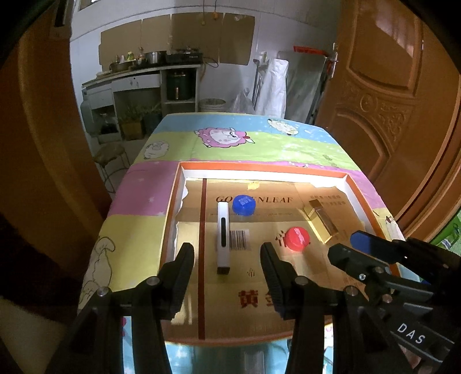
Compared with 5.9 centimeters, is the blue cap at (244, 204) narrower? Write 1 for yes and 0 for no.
1
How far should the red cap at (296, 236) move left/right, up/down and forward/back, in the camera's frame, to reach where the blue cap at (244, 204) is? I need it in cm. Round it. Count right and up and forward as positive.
-6, 4, 3
